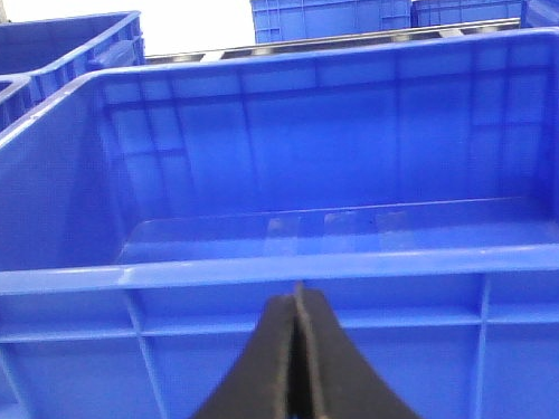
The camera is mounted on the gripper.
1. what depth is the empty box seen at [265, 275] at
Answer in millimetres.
205
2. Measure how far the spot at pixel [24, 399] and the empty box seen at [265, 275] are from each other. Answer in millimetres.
132
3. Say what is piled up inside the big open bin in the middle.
Nothing; the bin is empty.
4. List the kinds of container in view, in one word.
Bins
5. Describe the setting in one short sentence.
The gripper is in front of a stack or rack of blue plastic bins.
